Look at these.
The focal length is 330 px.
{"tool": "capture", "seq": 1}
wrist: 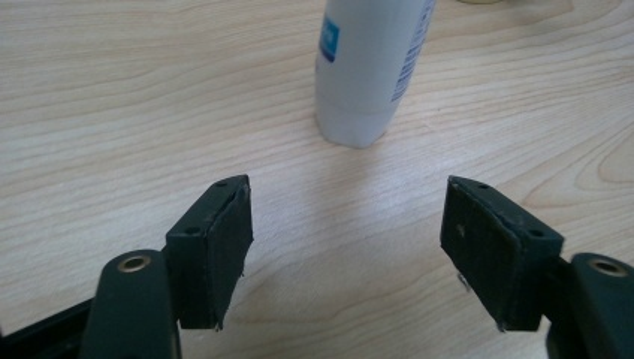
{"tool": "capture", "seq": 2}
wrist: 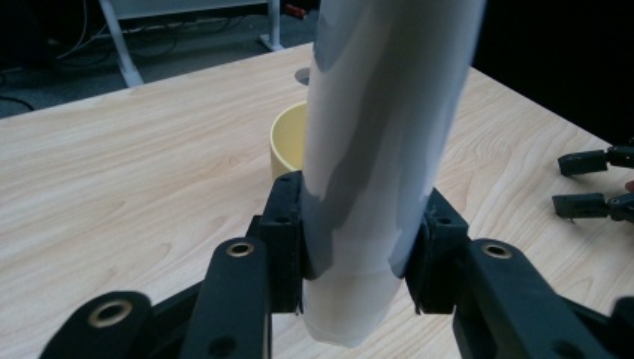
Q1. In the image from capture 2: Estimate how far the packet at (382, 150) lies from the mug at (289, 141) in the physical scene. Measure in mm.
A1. 196 millimeters

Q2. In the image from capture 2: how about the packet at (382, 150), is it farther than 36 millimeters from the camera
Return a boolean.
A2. true

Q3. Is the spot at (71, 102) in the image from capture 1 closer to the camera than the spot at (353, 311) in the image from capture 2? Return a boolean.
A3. false

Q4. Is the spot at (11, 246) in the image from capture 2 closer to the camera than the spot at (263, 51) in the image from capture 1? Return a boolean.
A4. false

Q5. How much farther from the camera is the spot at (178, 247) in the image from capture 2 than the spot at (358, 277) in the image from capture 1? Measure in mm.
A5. 143 millimeters

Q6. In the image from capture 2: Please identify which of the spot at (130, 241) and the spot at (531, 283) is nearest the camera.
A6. the spot at (531, 283)

